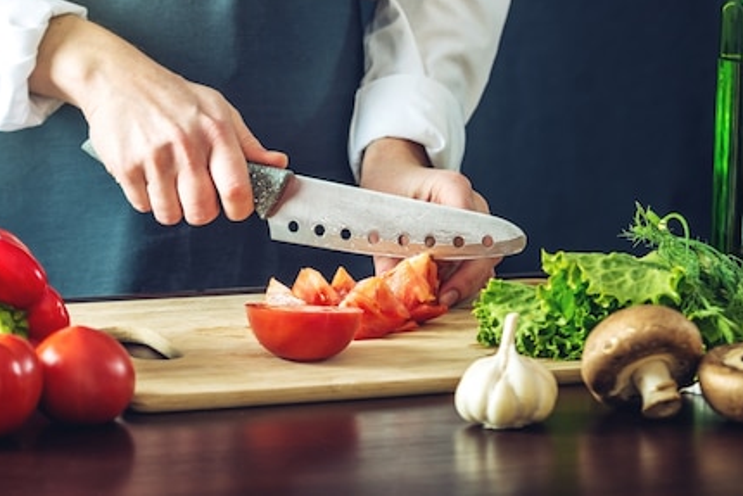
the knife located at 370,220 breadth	0.05 meters
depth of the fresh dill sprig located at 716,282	1.73 meters
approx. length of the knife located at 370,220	0.32 meters
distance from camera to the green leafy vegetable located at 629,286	1.69 meters
